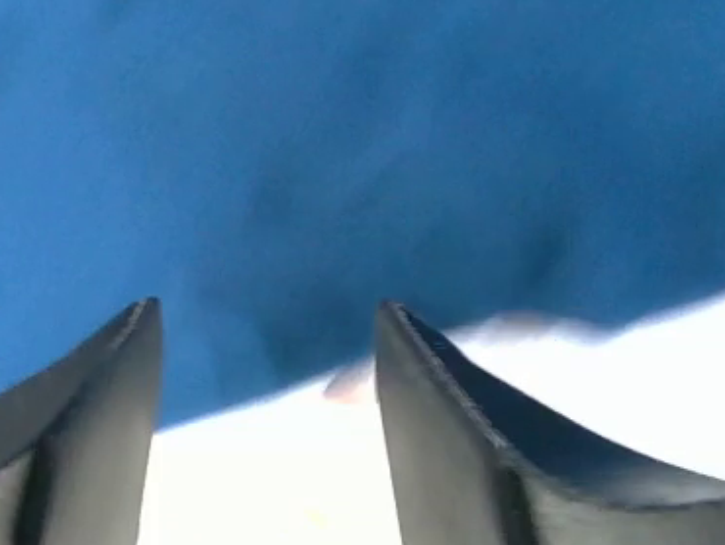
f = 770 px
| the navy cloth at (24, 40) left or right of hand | left |
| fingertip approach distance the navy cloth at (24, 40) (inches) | 2.2 |
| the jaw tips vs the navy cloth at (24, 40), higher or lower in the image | lower |
